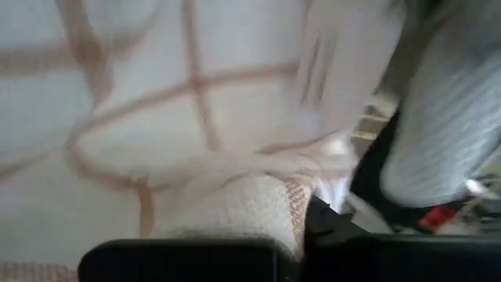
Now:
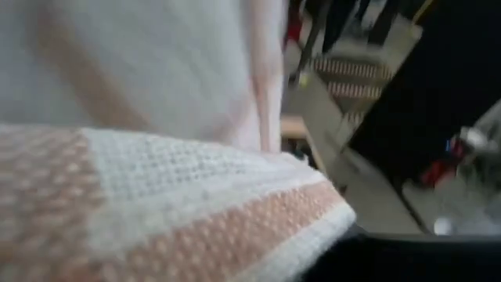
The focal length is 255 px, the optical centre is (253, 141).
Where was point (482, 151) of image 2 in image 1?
[482, 200]
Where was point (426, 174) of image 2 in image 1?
[427, 219]
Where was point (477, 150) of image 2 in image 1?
[477, 199]
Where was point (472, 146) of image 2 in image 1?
[472, 194]
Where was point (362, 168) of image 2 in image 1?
[360, 209]
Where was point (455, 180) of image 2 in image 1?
[457, 229]
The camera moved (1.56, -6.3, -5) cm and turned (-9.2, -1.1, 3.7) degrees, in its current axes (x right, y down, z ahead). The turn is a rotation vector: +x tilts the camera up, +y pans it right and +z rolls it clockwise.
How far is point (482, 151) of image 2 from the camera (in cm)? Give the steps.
Match in image 1: (482, 200)
Lens distortion: small
With the camera's turn undone = (482, 200) rotated by (9.2, 1.1, -3.7) degrees = (488, 144)
Disparity in y = 144 − 151 = -7 px, too small to triangulate
Depth ≈ 249.7 cm
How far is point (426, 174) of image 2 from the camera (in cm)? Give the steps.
Match in image 1: (427, 219)
Lens distortion: small
With the camera's turn undone = (427, 219) rotated by (9.2, 1.1, -3.7) degrees = (432, 166)
Disparity in y = 166 − 174 = -8 px, too small to triangulate
Depth ≈ 202.9 cm
